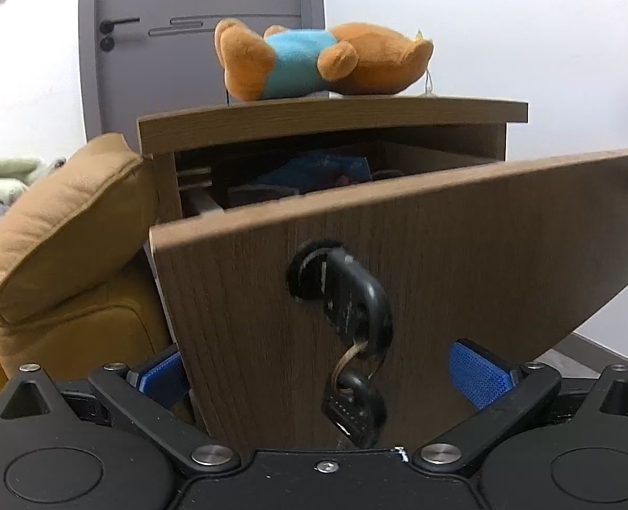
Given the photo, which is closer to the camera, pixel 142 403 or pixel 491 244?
pixel 142 403

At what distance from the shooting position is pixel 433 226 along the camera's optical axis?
13.7cm

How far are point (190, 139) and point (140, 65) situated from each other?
1.194 m

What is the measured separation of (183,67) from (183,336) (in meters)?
1.385

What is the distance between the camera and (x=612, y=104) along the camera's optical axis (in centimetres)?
57.5

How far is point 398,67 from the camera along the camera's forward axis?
31.5 centimetres

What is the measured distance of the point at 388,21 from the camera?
1.064 metres

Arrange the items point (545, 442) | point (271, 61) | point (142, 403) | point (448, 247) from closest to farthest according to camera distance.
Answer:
1. point (545, 442)
2. point (142, 403)
3. point (448, 247)
4. point (271, 61)

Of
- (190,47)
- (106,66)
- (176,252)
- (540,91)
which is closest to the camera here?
(176,252)

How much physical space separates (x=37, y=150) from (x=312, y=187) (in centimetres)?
113.3

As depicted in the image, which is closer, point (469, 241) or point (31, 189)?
point (469, 241)

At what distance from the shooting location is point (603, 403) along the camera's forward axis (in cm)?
6.6

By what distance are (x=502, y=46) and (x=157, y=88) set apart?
110.1 centimetres

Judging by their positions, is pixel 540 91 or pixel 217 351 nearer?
pixel 217 351

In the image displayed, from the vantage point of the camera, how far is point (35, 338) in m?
0.214

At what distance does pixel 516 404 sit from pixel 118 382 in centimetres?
9.6

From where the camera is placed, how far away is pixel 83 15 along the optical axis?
3.042 feet

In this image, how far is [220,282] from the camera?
11.1 cm

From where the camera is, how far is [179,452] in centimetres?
6.2

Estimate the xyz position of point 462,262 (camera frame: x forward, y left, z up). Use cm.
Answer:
(15.1, -6.0, -0.3)

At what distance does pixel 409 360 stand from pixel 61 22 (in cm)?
140.0

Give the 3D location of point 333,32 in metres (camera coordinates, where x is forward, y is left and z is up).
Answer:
(0.318, -0.016, 0.204)

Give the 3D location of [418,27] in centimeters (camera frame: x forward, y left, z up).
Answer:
(96.9, -30.0, 66.2)
